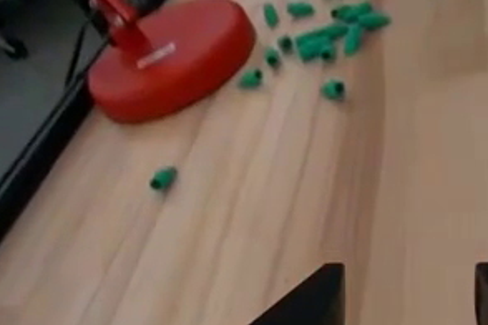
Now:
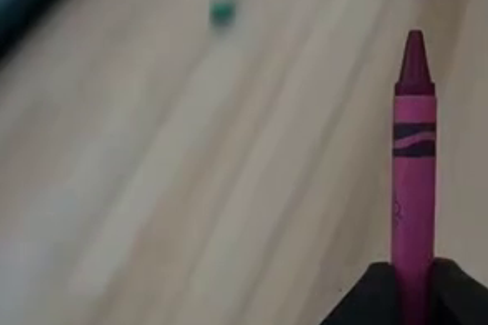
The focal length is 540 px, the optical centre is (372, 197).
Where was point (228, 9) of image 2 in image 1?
[169, 177]
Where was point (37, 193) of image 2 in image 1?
out of view
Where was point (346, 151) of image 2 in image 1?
[296, 275]
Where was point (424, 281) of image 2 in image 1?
on the gripper
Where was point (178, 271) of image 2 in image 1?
out of view
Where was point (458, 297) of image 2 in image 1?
on the gripper
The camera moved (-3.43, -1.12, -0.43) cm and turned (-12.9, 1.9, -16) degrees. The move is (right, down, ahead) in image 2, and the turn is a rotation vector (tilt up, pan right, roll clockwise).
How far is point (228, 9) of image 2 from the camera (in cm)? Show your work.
In image 1: (169, 177)
Lens distortion: small
Without the rotation = (169, 177) rotated by (12.9, -1.9, 16) degrees = (170, -10)
Parallax in x = 170 - 228 = -58 px
Pixels from centre = 170 - 372 = -202 px
Depth = (focal length * move right - pixels from centre * move ahead) / parallax = (540 * (-3.43) - (-202) * (-0.43)) / (-58) = (-1852.2 - 86.86) / (-58) = -1939.06 / (-58) = 33.4 cm
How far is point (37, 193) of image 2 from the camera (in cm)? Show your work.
In image 1: out of view, so can't triangulate
Depth by eye: about 28.0 cm
